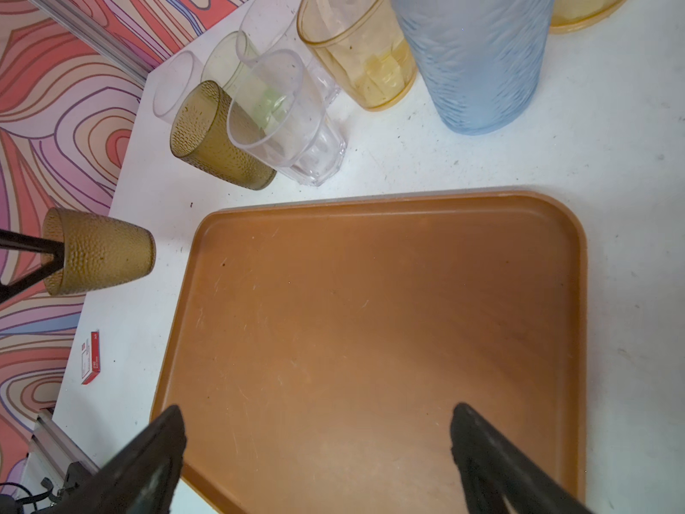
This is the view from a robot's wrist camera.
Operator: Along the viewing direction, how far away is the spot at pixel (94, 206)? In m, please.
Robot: Maybe 0.580 m.
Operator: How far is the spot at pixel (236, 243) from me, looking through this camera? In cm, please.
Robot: Depth: 33.1 cm.
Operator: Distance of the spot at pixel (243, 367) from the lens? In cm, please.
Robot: Close to 28.1 cm.
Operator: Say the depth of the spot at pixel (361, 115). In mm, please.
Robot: About 292 mm from the camera.
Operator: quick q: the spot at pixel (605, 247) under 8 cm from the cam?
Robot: No.
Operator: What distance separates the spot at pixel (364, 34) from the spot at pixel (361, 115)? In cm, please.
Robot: Just about 9.2 cm.
